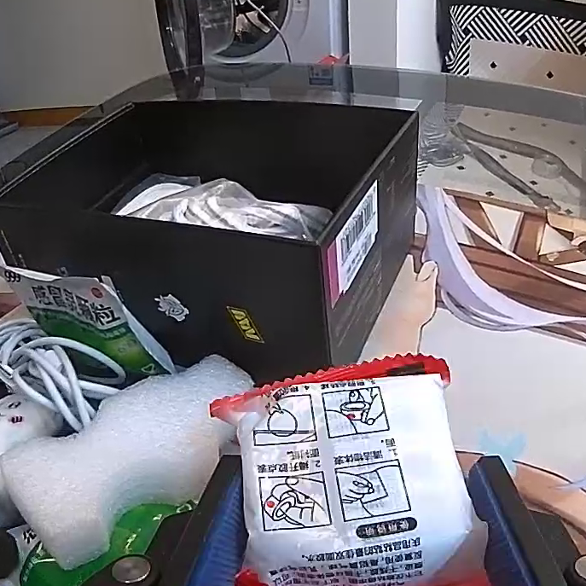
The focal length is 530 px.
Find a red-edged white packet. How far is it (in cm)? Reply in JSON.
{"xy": [362, 525], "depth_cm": 10.1}
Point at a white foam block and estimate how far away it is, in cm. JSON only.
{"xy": [153, 441], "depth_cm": 15.0}
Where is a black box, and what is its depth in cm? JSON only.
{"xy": [276, 306], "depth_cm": 16.9}
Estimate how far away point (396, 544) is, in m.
0.099
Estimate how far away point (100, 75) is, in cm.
155.7
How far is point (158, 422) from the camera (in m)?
0.154
